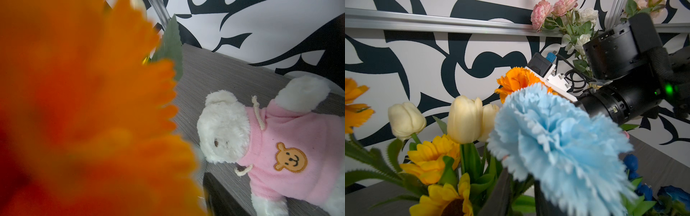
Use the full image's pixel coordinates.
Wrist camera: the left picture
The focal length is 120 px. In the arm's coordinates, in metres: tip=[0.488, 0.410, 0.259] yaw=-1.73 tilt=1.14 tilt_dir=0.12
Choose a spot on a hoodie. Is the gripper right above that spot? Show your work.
Hoodie: at (299, 130)
Spot straight below the gripper: (221, 191)
Offset right in the picture ≈ 0.132 m
Offset up in the picture ≈ 0.061 m
Picture right, in the arm's axes = (cos(yaw), sin(yaw)) = (cos(-1.73), sin(-1.73)) = (-0.159, -0.987)
Picture up, in the arm's axes = (-sin(yaw), cos(yaw)) = (0.987, -0.159)
Move = offset right · picture right + offset up · picture up = 0.132 · (-0.159, -0.987) + 0.061 · (0.987, -0.159) = (0.039, -0.140) m
Target = tip + move = (0.488, 0.410) + (0.039, -0.140) = (0.527, 0.270) m
Length of the move = √(0.039² + (-0.140)²) = 0.145 m
Lined up (within 0.02 m)? 0.145 ≥ 0.02, so no
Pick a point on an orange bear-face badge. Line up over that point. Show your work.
Orange bear-face badge: at (290, 159)
Spot straight below the gripper: (221, 191)
Offset right in the picture ≈ 0.112 m
Offset up in the picture ≈ 0.030 m
Picture right, in the arm's axes = (cos(yaw), sin(yaw)) = (cos(-1.73), sin(-1.73)) = (-0.159, -0.987)
Picture up, in the arm's axes = (-sin(yaw), cos(yaw)) = (0.987, -0.159)
Move = offset right · picture right + offset up · picture up = 0.112 · (-0.159, -0.987) + 0.030 · (0.987, -0.159) = (0.012, -0.115) m
Target = tip + move = (0.488, 0.410) + (0.012, -0.115) = (0.500, 0.295) m
Length of the move = √(0.012² + (-0.115)²) = 0.116 m
Already lined up (within 0.02 m)? 0.116 ≥ 0.02, so no
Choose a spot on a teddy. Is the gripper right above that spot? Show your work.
Teddy: at (224, 130)
Spot straight below the gripper: (221, 191)
Offset right in the picture ≈ 0.041 m
Offset up in the picture ≈ 0.078 m
Picture right, in the arm's axes = (cos(yaw), sin(yaw)) = (cos(-1.73), sin(-1.73)) = (-0.159, -0.987)
Picture up, in the arm's axes = (-sin(yaw), cos(yaw)) = (0.987, -0.159)
Move = offset right · picture right + offset up · picture up = 0.041 · (-0.159, -0.987) + 0.078 · (0.987, -0.159) = (0.070, -0.053) m
Target = tip + move = (0.488, 0.410) + (0.070, -0.053) = (0.558, 0.357) m
Length of the move = √(0.070² + (-0.053)²) = 0.088 m
Lined up (within 0.02 m)? 0.088 ≥ 0.02, so no
